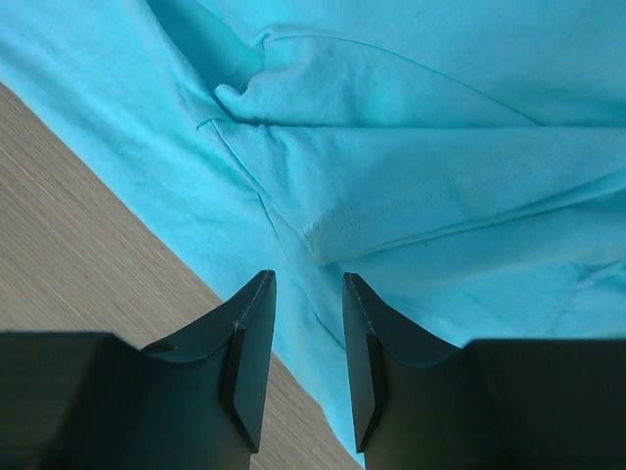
Distance between end-effector fingertips and the cloth at [424, 147]? (in cm) A rough figure will do. Say it as you would aloud. Answer: Seven centimetres
